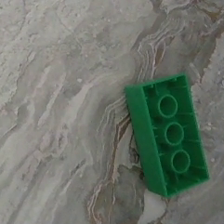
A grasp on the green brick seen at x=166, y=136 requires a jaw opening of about 3.7 cm.
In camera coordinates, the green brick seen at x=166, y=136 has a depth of 21.1 cm.
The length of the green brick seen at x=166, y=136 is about 6.3 cm.
